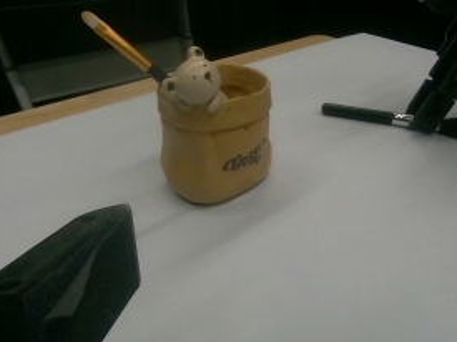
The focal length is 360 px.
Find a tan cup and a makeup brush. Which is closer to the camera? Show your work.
Tan cup: at (216, 148), depth ~ 23.6 cm
Makeup brush: at (97, 25), depth ~ 20.6 cm
Depths: 20.6 < 23.6
Answer: makeup brush
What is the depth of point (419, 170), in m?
0.304
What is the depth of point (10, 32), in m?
1.310
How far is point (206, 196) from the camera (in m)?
0.255
